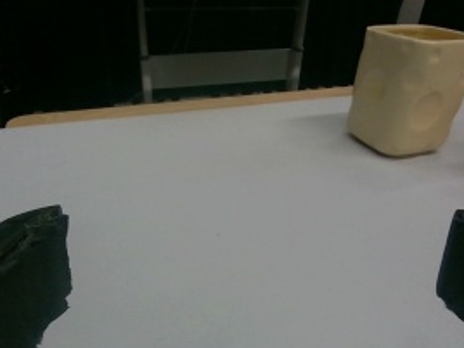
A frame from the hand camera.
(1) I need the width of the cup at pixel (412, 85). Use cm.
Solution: 10.0 centimeters.
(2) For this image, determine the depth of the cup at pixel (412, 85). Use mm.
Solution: 330 millimeters.
